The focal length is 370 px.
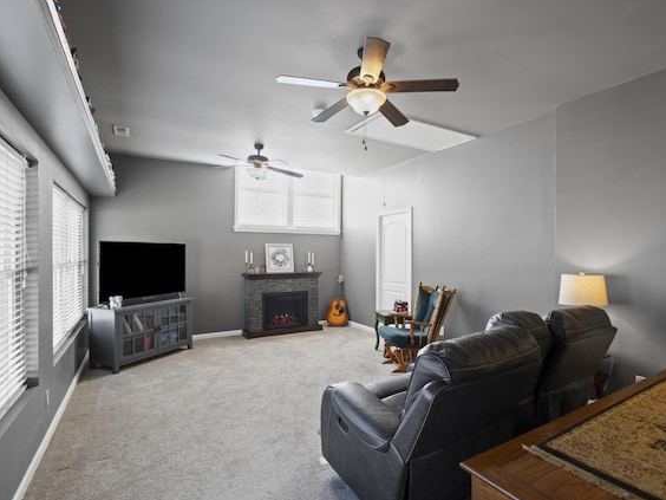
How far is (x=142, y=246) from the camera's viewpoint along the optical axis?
4968 millimetres

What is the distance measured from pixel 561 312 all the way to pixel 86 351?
5148 mm

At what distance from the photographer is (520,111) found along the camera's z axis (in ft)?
11.9

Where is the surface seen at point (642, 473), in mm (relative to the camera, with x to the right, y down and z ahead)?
(852, 613, 977)

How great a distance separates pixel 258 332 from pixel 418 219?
10.2 ft

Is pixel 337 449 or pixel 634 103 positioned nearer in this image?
pixel 337 449

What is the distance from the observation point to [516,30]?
230 cm

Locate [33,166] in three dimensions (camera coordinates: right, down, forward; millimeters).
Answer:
(-2128, -598, 2723)

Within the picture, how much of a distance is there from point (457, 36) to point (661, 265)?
2.34m

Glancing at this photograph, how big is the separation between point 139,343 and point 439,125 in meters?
4.41

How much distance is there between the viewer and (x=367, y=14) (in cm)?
217

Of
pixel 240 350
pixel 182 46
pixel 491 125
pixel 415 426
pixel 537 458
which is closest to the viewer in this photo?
pixel 537 458

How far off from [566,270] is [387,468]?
9.10 ft

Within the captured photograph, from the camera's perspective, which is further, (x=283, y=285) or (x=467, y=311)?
(x=283, y=285)

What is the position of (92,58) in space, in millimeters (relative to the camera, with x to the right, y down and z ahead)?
(-1714, -1369, 2715)

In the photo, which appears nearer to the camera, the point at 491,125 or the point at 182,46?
the point at 182,46

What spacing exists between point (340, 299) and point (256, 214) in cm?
224

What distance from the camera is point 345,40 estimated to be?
2438 mm

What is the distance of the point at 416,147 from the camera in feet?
16.3

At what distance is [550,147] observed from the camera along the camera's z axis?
364cm

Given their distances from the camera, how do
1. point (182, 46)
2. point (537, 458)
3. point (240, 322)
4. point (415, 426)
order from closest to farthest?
point (537, 458), point (415, 426), point (182, 46), point (240, 322)

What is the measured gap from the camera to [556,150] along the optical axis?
138 inches

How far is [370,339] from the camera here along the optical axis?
5.78m
